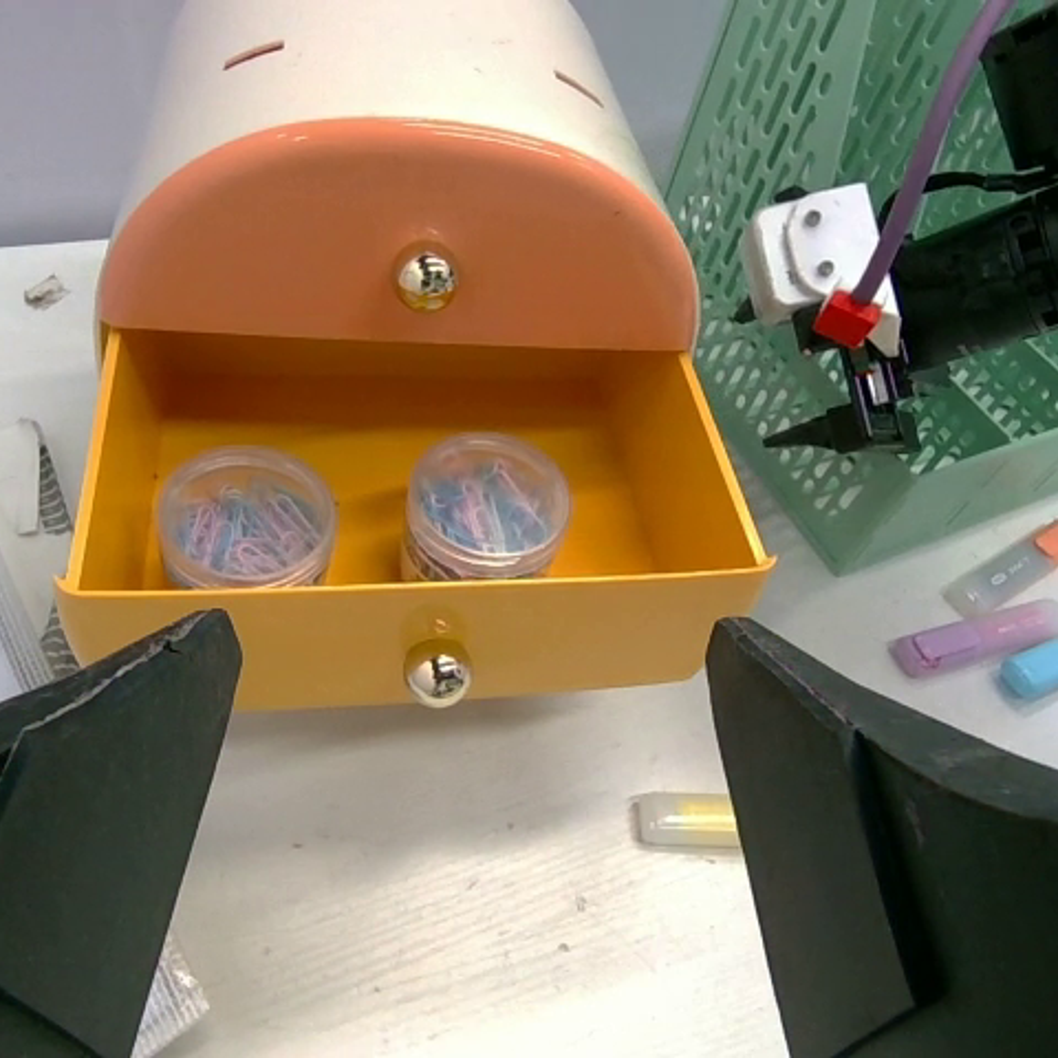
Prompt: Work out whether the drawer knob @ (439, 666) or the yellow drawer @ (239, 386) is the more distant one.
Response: yellow drawer

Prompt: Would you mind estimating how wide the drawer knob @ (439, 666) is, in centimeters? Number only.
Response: 2

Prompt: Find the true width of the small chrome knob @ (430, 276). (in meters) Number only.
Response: 0.02

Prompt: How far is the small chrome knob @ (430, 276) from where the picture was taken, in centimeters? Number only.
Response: 28

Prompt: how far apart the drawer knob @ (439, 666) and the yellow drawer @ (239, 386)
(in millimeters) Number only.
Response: 182

